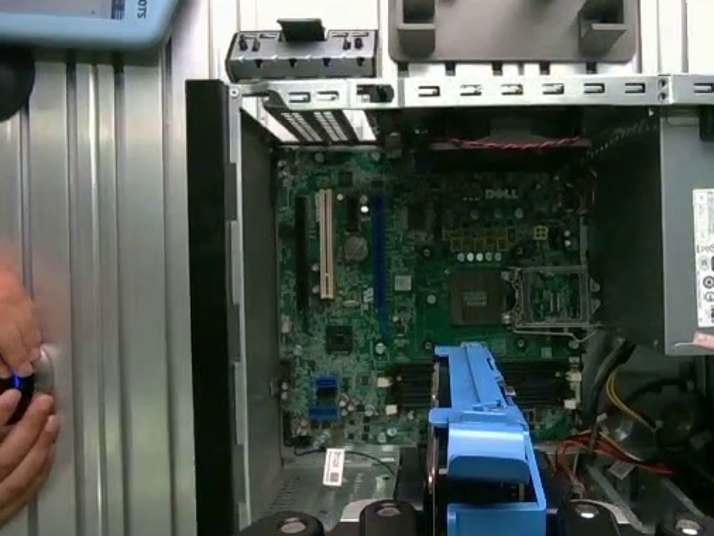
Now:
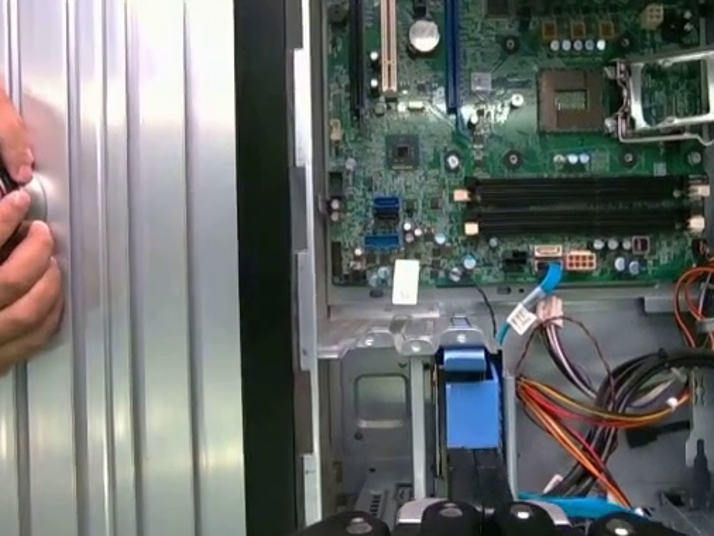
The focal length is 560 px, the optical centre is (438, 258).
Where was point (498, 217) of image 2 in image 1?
[415, 394]
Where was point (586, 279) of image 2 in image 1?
hidden
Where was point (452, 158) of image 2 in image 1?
[379, 345]
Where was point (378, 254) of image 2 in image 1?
[320, 422]
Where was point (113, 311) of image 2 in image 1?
[108, 458]
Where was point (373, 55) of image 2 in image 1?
[313, 265]
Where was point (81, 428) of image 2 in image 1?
out of view
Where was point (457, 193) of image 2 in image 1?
[380, 381]
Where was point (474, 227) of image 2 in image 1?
[394, 408]
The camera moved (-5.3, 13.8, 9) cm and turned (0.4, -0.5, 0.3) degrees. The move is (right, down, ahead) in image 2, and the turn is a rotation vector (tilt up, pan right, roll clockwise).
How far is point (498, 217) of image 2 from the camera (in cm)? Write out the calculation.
In image 1: (415, 394)
Lens distortion: small
Without the rotation = (415, 394) rotated by (-0.4, 0.5, -0.3) degrees = (421, 398)
Shift in y = 398 − 217 = 181 px
Pixels from centre = 398 − 258 = 140 px
Depth = (focal length × move down − pixels from centre × move ahead) / shift = (560 × 13.8 − 140 × 9) / 181 = (7728 − 1260) / 181 = 6468 / 181 = 35.7 cm
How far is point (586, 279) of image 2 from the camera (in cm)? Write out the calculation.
In image 1: hidden, so can't triangulate
Depth by eye ≈ 36.4 cm
